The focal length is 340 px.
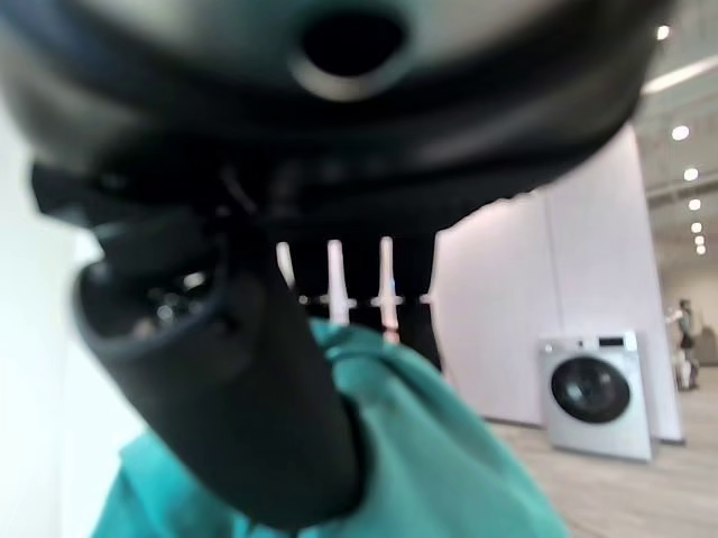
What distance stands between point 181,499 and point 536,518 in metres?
0.097

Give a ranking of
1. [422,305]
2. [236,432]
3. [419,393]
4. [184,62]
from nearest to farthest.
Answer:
[184,62], [236,432], [419,393], [422,305]

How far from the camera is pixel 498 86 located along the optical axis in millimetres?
47

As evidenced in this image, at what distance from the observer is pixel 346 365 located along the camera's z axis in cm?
9.6

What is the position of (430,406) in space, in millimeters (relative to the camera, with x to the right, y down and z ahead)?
(20, 34, 92)

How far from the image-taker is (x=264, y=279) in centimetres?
6.1

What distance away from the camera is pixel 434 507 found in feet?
0.263

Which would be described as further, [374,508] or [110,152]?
[374,508]

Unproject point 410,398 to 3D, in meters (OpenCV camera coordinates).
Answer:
(0.014, 0.032, 0.091)

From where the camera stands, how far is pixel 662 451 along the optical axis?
160.6 cm

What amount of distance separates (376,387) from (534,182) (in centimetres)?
6.2

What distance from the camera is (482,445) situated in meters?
0.090

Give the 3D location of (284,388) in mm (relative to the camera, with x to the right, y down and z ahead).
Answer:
(-14, 20, 64)

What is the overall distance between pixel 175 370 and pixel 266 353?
0.047 ft

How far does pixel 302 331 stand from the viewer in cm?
6.8

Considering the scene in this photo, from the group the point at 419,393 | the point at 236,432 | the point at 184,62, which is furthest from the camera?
the point at 419,393

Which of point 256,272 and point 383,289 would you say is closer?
point 256,272

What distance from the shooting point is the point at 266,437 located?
0.217 feet

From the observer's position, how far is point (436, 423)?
0.090m

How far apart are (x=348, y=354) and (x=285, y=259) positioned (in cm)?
4.1

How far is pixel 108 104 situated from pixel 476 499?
0.106m

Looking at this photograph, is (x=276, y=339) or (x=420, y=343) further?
(x=420, y=343)
